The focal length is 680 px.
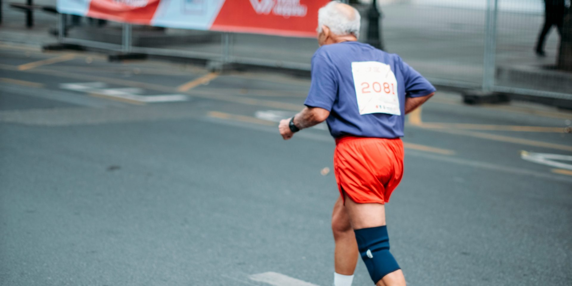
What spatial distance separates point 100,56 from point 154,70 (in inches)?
119

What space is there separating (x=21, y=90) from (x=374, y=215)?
9181 millimetres

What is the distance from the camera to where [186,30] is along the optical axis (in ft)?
59.6

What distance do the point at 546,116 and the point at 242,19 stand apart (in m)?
6.43

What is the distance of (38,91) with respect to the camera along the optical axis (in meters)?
11.1

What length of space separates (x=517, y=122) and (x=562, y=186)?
366 centimetres

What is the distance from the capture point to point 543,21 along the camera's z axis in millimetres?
12773

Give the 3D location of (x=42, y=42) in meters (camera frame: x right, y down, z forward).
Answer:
(-6.82, -2.81, 19.12)

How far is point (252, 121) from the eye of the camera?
30.9 feet

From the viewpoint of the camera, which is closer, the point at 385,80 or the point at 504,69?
the point at 385,80

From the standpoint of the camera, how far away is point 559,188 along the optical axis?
6.53 metres

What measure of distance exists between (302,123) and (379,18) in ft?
42.2

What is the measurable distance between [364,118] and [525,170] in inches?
172

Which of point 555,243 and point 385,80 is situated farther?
point 555,243

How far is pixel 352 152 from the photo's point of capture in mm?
3355

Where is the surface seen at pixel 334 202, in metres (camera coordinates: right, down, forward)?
(0.41, 0.51, 5.84)

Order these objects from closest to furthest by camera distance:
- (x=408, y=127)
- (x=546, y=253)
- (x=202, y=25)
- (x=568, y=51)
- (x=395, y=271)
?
(x=395, y=271) < (x=546, y=253) < (x=408, y=127) < (x=568, y=51) < (x=202, y=25)

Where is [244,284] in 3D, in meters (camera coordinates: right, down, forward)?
(-0.25, 0.83, 4.03)

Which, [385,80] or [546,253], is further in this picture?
[546,253]

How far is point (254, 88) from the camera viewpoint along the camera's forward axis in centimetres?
1295

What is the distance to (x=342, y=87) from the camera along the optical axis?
11.1ft

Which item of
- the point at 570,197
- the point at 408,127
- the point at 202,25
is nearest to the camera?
the point at 570,197

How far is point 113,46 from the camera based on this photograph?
1725cm
